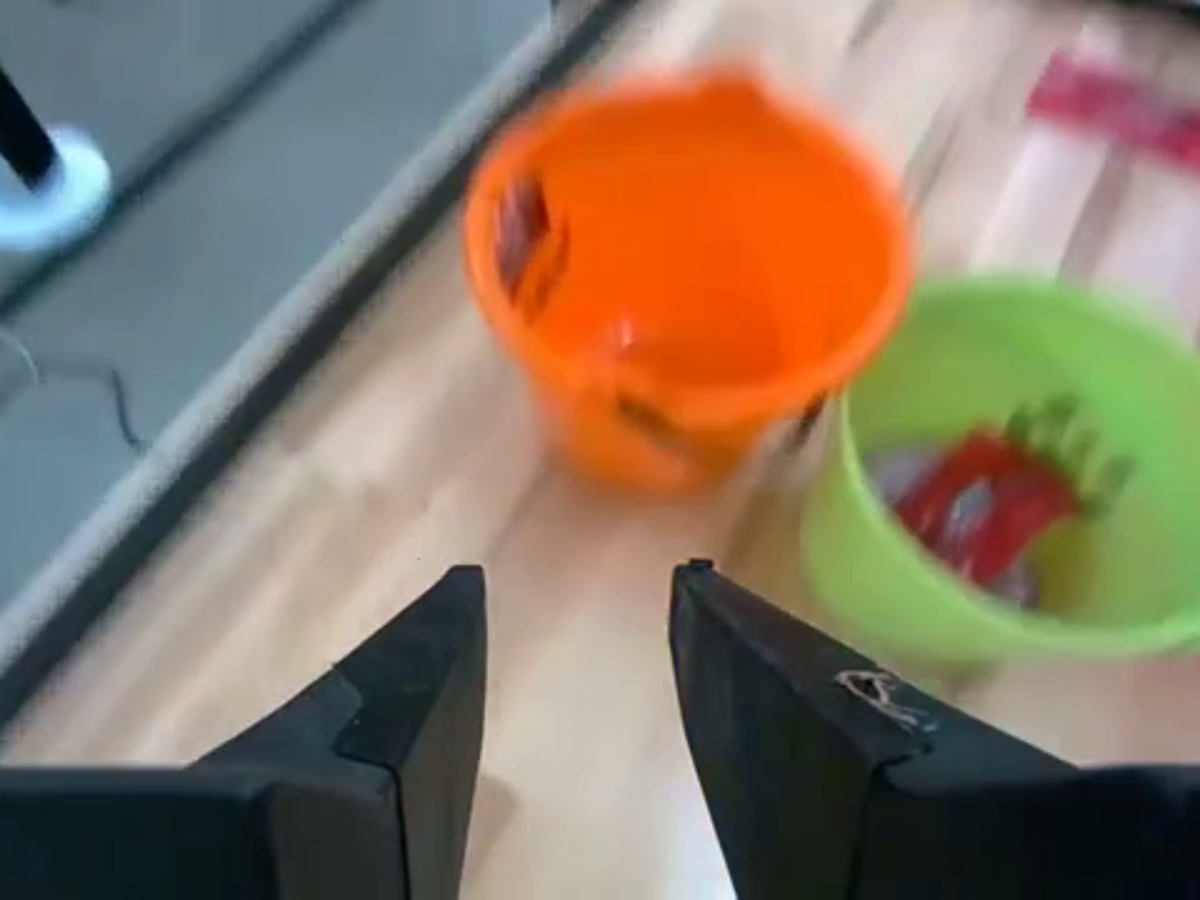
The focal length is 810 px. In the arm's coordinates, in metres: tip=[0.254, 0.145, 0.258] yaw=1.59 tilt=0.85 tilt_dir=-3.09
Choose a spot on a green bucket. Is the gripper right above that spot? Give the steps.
Green bucket: at (1008, 341)
Spot straight below the gripper: (560, 806)
Offset right in the image ≈ 0.194 m
Offset up in the image ≈ 0.171 m
Image right, in the arm's axes = (cos(yaw), sin(yaw)) = (cos(1.59), sin(1.59)) = (-0.019, 1.000)
Image up, in the arm's axes = (-sin(yaw), cos(yaw)) = (-1.000, -0.019)
Move = offset right * image right + offset up * image up = 0.194 * (-0.019, 1.000) + 0.171 * (-1.000, -0.019) = (-0.175, 0.191) m
Target = tip + move = (0.254, 0.145) + (-0.175, 0.191) = (0.079, 0.336) m
Distance to move = sqrt((-0.175)^2 + 0.191^2) = 0.259 m
Lined up (within 0.02 m)? 0.259 >= 0.02, so no
